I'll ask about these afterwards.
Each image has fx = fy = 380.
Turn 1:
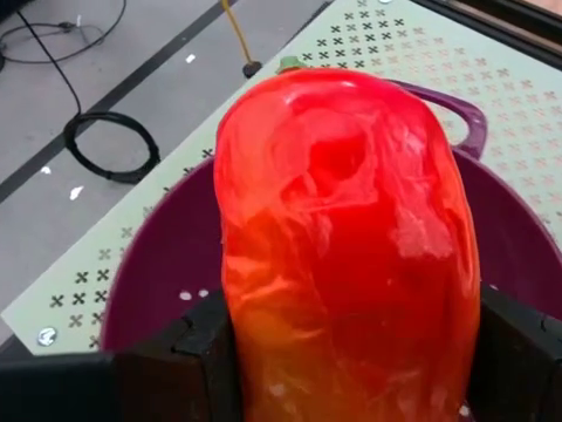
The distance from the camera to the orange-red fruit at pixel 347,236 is 6.4 cm.
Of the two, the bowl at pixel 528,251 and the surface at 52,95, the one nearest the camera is the bowl at pixel 528,251.
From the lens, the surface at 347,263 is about 6.4 cm away.
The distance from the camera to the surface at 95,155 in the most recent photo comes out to 150.6 cm.
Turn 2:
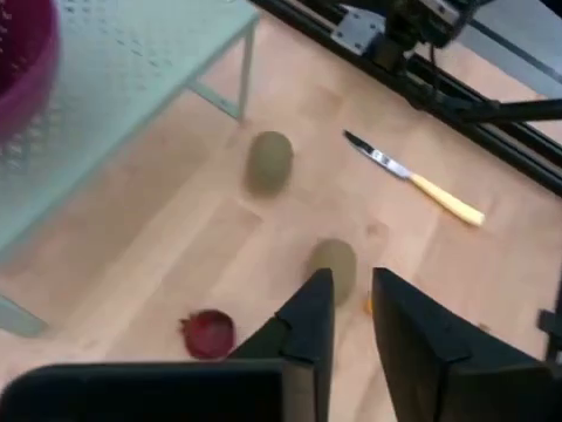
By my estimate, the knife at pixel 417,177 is 48.3 cm from the camera.
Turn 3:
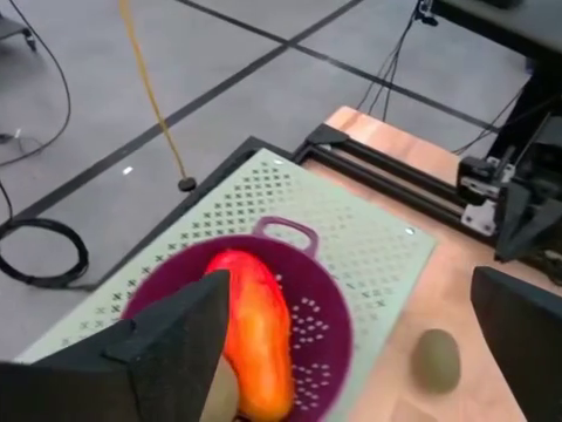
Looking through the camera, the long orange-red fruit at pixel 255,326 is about 24.4 cm away.
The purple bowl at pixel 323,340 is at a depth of 27.3 cm.
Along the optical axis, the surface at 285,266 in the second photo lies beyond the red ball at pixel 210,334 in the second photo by 7.9 cm.
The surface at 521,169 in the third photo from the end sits 20.4 cm from the camera.
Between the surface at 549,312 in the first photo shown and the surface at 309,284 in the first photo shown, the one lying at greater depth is the surface at 549,312 in the first photo shown.
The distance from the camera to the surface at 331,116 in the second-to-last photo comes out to 50.6 cm.
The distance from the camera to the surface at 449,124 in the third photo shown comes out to 222.2 cm.
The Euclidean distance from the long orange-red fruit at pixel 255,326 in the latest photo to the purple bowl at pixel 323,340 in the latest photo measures 5.9 cm.
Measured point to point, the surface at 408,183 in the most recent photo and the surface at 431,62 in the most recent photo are 248.7 cm apart.
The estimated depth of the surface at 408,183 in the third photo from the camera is 63.8 cm.
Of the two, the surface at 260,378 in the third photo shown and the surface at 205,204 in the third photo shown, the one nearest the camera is the surface at 260,378 in the third photo shown.
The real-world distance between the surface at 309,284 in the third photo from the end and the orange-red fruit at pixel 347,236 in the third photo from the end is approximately 1.0 cm.
